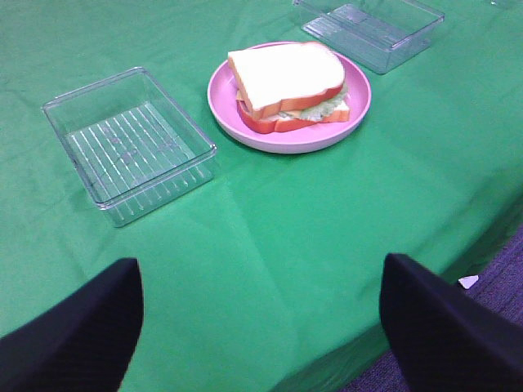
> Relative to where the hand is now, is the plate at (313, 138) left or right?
right
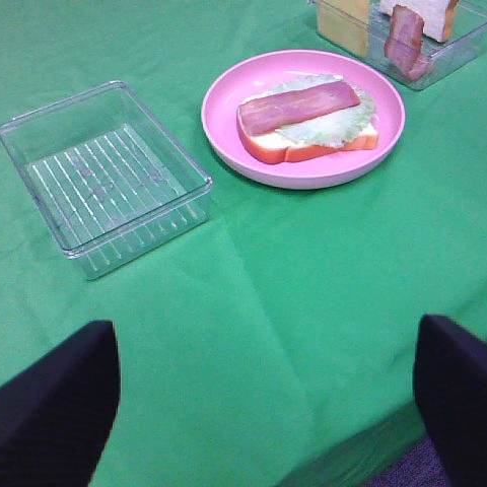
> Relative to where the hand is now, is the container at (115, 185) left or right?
left
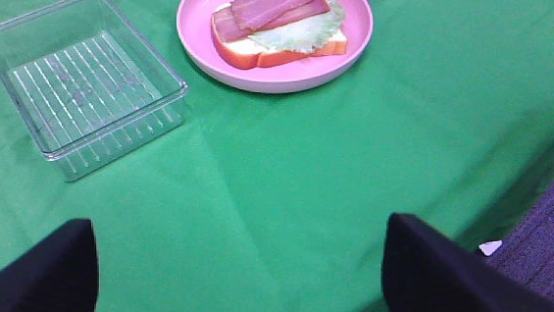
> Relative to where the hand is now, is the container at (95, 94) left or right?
left
